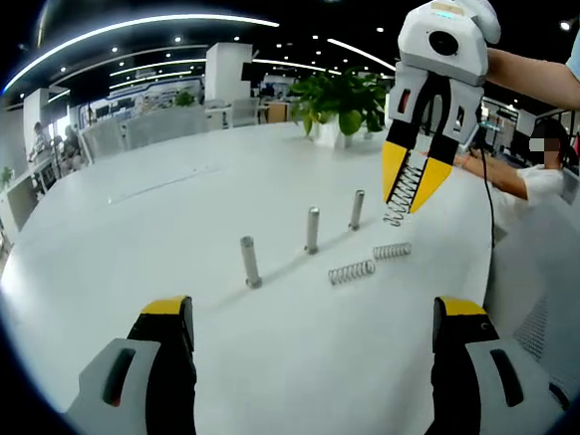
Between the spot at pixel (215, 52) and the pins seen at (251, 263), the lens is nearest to the pins seen at (251, 263).
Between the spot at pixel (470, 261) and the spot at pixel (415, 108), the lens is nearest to the spot at pixel (415, 108).
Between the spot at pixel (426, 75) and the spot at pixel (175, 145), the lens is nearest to the spot at pixel (426, 75).
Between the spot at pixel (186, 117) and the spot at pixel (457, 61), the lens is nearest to the spot at pixel (457, 61).
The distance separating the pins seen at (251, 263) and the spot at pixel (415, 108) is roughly 199 millimeters.
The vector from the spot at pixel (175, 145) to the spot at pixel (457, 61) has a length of 926 millimeters.
